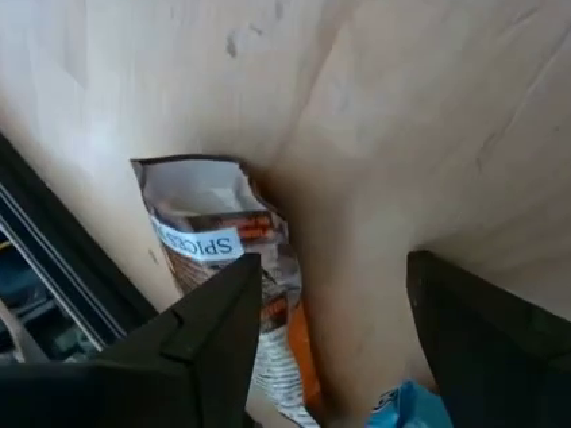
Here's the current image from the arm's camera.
Q1. Aligning with the crinkled packet at (216,234). Lateral correction? Vertical correction (cm)? Roughly is fine. Count left and down as positive.
A1. [3, 0]

